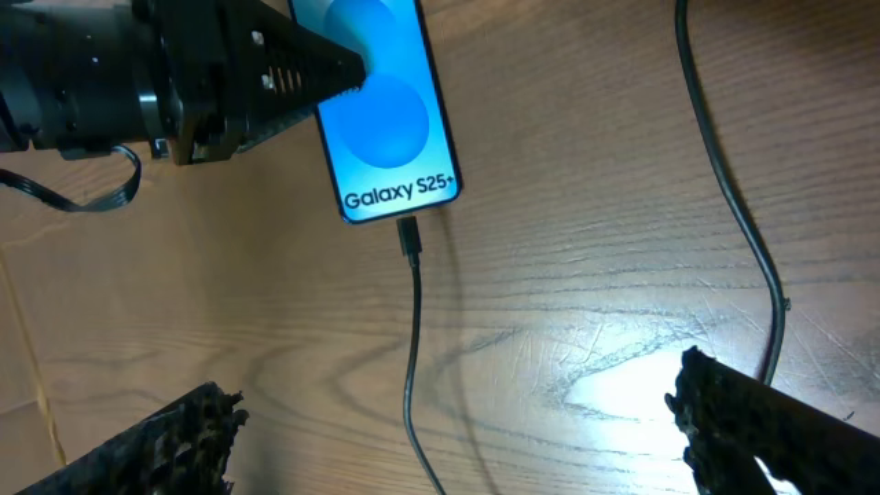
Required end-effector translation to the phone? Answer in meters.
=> left by 0.029 m / up by 0.012 m / forward by 0.193 m
